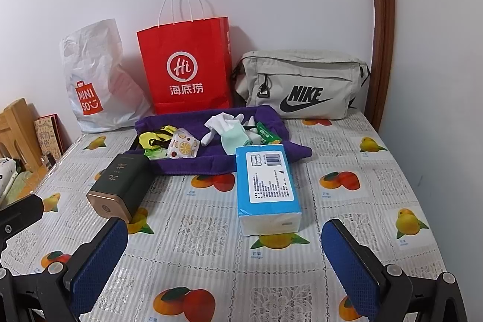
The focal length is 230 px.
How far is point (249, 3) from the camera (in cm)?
56.6
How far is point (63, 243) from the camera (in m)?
0.328
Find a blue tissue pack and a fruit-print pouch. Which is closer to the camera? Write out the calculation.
Blue tissue pack: at (266, 184), depth ≈ 34.2 cm
Fruit-print pouch: at (182, 144), depth ≈ 48.4 cm
Comparison: 34.2 < 48.4
Closer to the camera: blue tissue pack
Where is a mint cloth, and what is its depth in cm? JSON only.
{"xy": [235, 137], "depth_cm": 45.5}
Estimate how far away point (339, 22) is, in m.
0.564
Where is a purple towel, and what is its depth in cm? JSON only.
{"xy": [182, 163], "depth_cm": 44.4}
